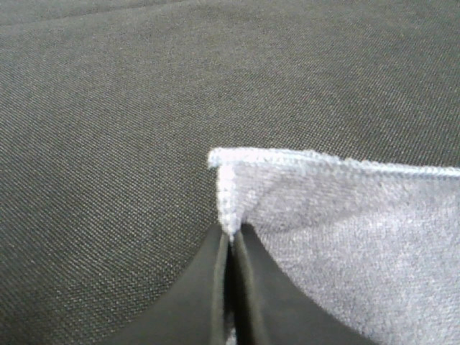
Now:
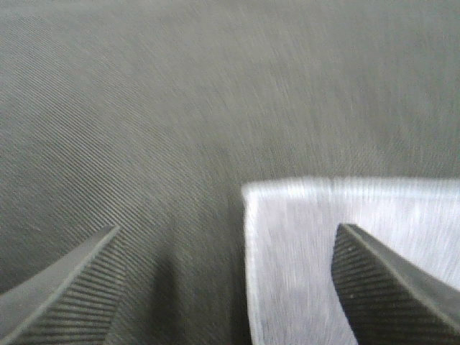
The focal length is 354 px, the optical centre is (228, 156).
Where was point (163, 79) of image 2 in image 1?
[143, 89]
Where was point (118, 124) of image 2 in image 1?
[97, 135]
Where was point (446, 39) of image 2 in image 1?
[426, 39]
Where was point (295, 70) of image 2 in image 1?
[275, 75]
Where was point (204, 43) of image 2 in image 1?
[185, 54]
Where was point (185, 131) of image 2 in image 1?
[165, 139]
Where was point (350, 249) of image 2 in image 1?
on the gripper
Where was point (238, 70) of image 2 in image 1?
[219, 78]
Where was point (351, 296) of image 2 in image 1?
on the gripper
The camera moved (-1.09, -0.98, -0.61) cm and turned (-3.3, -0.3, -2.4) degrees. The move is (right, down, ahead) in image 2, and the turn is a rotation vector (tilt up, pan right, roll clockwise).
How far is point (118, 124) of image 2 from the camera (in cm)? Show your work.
Same point in image 1: (97, 135)
Lens distortion: small
Without the rotation = (97, 135) rotated by (3.3, 0.3, 2.4) degrees = (100, 109)
Disparity in x = 100 − 118 = -18 px
Pixels from centre = 100 − 228 = -128 px
Depth = (focal length × move right − pixels from centre × move ahead) ÷ disparity = (354 × (-1.09) − (-128) × (-0.61)) ÷ (-18) = (-385.86 − 78.08) ÷ (-18) = -463.94 ÷ (-18) = 25.8 cm
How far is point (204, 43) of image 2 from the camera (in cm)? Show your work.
Same point in image 1: (185, 54)
Lens distortion: small
Without the rotation = (185, 54) rotated by (3.3, 0.3, 2.4) degrees = (191, 30)
Disparity in x = 191 − 204 = -13 px
Pixels from centre = 191 − 228 = -37 px
Depth = (focal length × move right − pixels from centre × move ahead) ÷ disparity = (354 × (-1.09) − (-37) × (-0.61)) ÷ (-13) = (-385.86 − 22.57) ÷ (-13) = -408.43 ÷ (-13) = 31.4 cm
